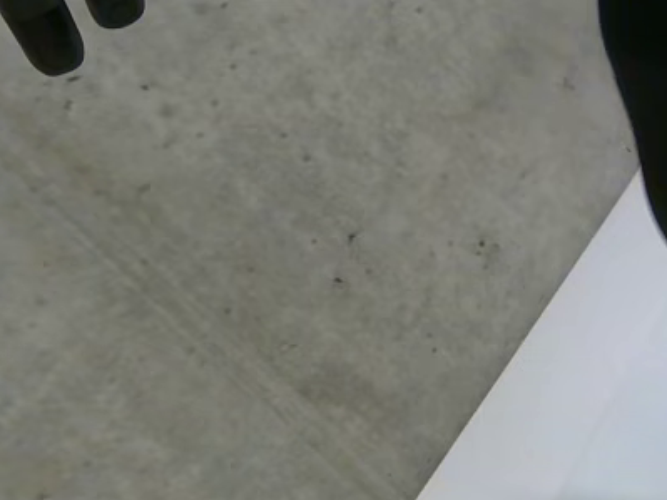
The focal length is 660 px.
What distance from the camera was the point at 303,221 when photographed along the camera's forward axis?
1.788ft

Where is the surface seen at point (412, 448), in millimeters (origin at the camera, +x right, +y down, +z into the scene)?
(61, 155, 523)

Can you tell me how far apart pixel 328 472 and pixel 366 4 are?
41.7 cm

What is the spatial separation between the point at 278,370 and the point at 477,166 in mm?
258

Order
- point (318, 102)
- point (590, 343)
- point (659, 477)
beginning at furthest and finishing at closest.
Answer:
point (318, 102)
point (590, 343)
point (659, 477)

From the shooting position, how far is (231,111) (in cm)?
55.2

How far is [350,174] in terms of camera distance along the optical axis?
56.6cm

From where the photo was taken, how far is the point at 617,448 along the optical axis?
33.5 centimetres

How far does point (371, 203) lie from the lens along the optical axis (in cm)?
56.4

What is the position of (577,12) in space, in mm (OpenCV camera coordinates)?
(253, -247, 674)

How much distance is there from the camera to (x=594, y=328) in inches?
18.18

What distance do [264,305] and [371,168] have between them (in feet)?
0.50

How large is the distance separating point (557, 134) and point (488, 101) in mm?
75

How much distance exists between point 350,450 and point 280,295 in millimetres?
131

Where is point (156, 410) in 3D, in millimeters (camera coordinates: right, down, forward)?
(-130, 117, 482)

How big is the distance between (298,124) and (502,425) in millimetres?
291

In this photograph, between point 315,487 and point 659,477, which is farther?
point 315,487

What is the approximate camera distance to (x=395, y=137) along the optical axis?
58.5 cm

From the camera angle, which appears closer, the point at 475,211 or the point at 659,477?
the point at 659,477

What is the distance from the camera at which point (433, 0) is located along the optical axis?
2.073 feet

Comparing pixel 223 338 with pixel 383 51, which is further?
pixel 383 51

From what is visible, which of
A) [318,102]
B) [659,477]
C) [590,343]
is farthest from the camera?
[318,102]

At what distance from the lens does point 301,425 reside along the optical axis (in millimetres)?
506
